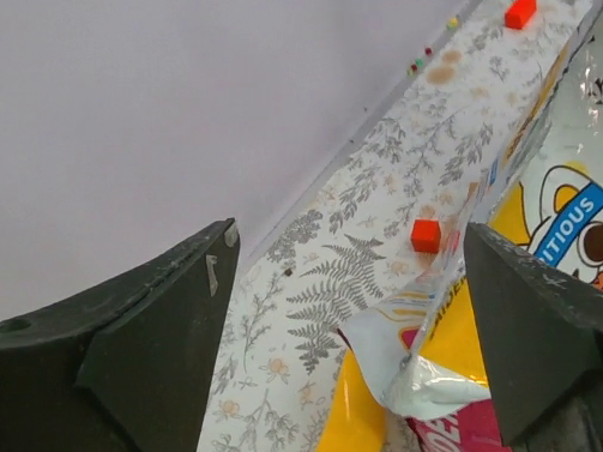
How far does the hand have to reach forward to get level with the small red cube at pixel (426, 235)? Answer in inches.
Something like 8.1 inches.
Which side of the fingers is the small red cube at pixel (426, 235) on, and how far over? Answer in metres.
Roughly 0.073 metres right.
